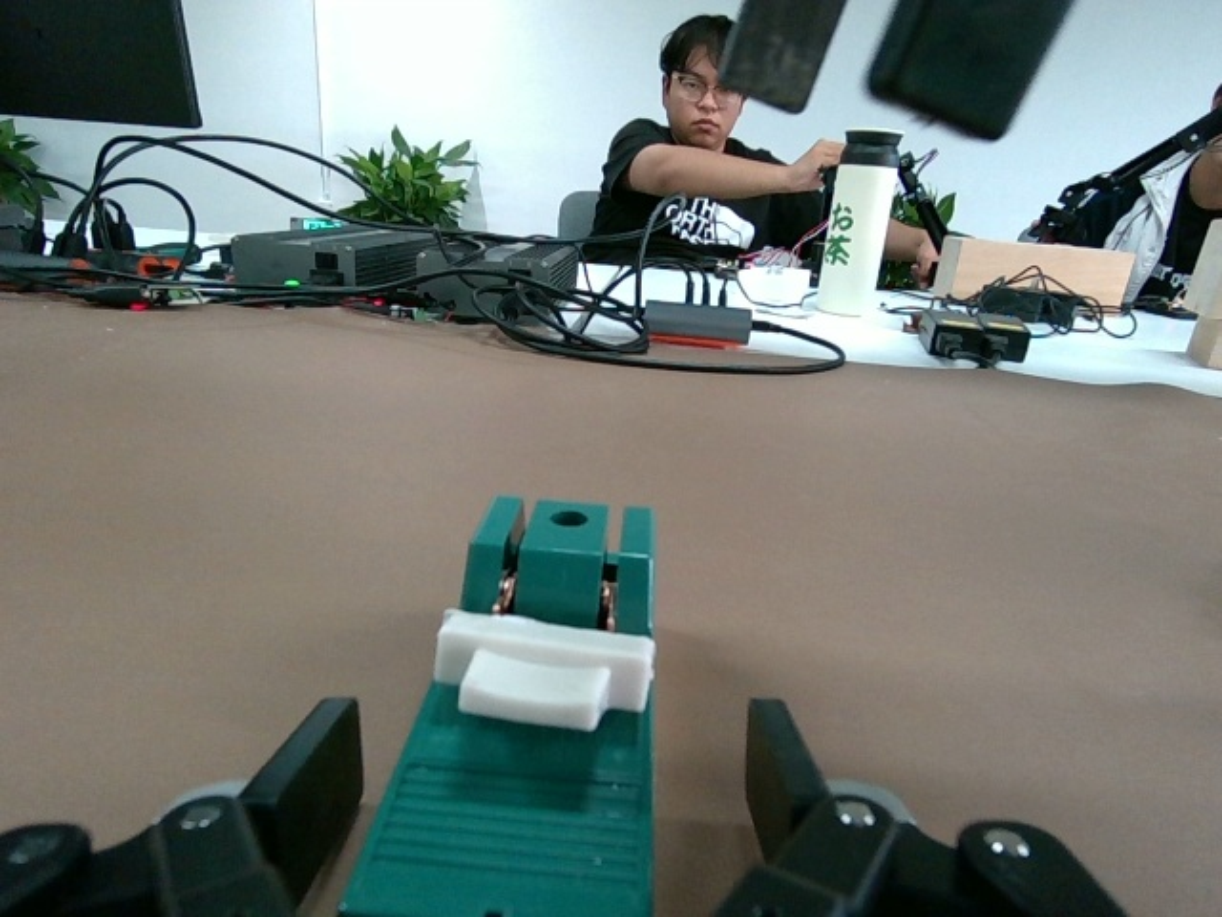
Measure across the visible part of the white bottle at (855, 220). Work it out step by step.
Real span ≈ 6.9 cm
Opposite edges: (830, 216), (886, 226)
Apparent span = √((886 − 830)² + (226 − 216)²) = 57 px
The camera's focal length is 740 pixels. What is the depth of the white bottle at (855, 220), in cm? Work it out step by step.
Distance from the camera = focal length × real span ÷ apparent span = 740 × 6.9 ÷ 57 = 89.6 cm
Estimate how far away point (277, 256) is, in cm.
68.5
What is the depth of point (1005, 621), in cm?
24.2
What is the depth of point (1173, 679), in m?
0.218
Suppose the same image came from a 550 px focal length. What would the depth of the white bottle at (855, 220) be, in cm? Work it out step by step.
Distance from the camera = focal length × real span ÷ apparent span = 550 × 6.9 ÷ 57 = 66.6 cm
